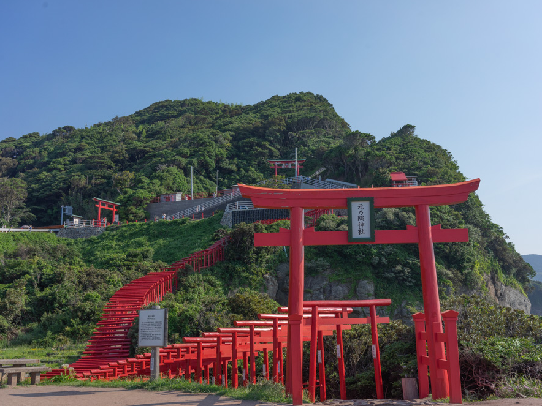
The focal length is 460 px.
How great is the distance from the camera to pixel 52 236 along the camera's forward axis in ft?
114

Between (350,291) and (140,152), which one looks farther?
(140,152)

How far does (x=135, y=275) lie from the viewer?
2382 centimetres

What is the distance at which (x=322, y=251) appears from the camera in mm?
24413

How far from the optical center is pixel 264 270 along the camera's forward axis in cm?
2350

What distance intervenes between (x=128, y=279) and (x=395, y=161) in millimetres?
25255

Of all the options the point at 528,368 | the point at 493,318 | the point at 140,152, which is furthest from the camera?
the point at 140,152

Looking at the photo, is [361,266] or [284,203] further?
[361,266]

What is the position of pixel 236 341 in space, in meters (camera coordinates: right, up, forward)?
(-0.80, -3.25, 10.94)

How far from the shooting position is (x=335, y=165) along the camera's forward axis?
1828 inches

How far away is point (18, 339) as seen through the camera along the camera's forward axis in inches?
764

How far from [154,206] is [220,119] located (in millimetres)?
41449

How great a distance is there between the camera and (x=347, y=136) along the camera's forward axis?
49.5 meters

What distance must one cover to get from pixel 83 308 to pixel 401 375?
1377cm

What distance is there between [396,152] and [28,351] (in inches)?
1327

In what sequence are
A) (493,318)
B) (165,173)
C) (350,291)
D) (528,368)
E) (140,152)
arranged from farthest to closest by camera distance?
(140,152), (165,173), (350,291), (493,318), (528,368)

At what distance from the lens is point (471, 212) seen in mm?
33893

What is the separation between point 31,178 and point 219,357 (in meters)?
55.4

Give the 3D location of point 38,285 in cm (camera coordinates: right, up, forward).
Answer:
(-1161, -414, 2354)

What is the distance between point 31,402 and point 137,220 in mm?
32710

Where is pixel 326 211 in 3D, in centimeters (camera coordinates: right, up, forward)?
(341, -52, 2840)

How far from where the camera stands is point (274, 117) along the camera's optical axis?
6563cm

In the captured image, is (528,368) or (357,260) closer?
(528,368)
